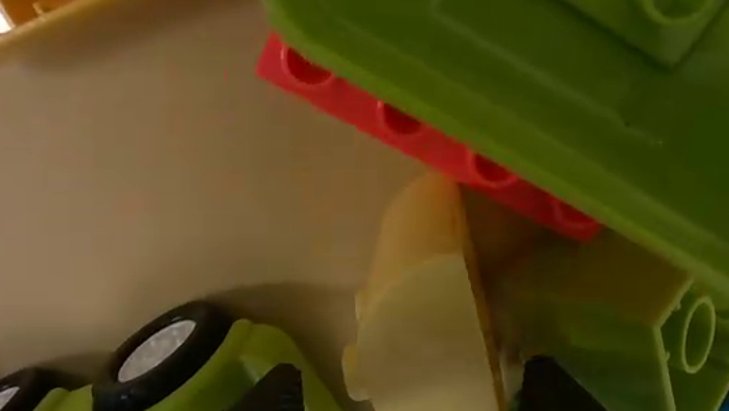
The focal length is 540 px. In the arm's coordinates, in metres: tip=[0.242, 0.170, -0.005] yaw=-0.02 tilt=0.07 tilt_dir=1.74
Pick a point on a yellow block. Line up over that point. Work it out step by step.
Yellow block: pixel (434, 399)
Where the gripper would land: (414, 391)
Offset right in the image ≈ 0.003 m
Offset up in the image ≈ 0.006 m
Image right, in the arm's axes = (cos(yaw), sin(yaw)) = (cos(-0.02), sin(-0.02)) = (1.000, -0.020)
Image up, in the arm's axes = (-sin(yaw), cos(yaw)) = (0.020, 1.000)
Move = offset right × image right + offset up × image up = 0.003 × (1.000, -0.020) + 0.006 × (0.020, 1.000) = (0.003, 0.006) m
Target = tip + move = (0.242, 0.170) + (0.003, 0.006) = (0.245, 0.176) m
Length of the move = √(0.003² + 0.006²) = 0.007 m
Lined up before moving (within 0.02 m)? 0.007 < 0.02, so yes
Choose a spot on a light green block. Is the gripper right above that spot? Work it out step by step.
Light green block: pixel (606, 342)
Where the gripper would land: (414, 391)
Offset right in the image ≈ 0.031 m
Offset up in the image ≈ 0.015 m
Image right, in the arm's axes = (cos(yaw), sin(yaw)) = (cos(-0.02), sin(-0.02)) = (1.000, -0.020)
Image up, in the arm's axes = (-sin(yaw), cos(yaw)) = (0.020, 1.000)
Move = offset right × image right + offset up × image up = 0.031 × (1.000, -0.020) + 0.015 × (0.020, 1.000) = (0.031, 0.014) m
Target = tip + move = (0.242, 0.170) + (0.031, 0.014) = (0.273, 0.184) m
Length of the move = √(0.031² + 0.014²) = 0.034 m
Lined up (within 0.02 m)? 0.034 ≥ 0.02, so no
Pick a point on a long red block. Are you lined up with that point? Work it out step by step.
Long red block: pixel (407, 136)
Where the gripper would land: (414, 391)
Offset right in the image ≈ -0.001 m
Offset up in the image ≈ 0.045 m
Image right, in the arm's axes = (cos(yaw), sin(yaw)) = (cos(-0.02), sin(-0.02)) = (1.000, -0.020)
Image up, in the arm's axes = (-sin(yaw), cos(yaw)) = (0.020, 1.000)
Move = offset right × image right + offset up × image up = -0.001 × (1.000, -0.020) + 0.045 × (0.020, 1.000) = (0.000, 0.045) m
Target = tip + move = (0.242, 0.170) + (0.000, 0.045) = (0.242, 0.215) m
Length of the move = √(0.000² + 0.045²) = 0.045 m
Lined up (within 0.02 m)? 0.045 ≥ 0.02, so no
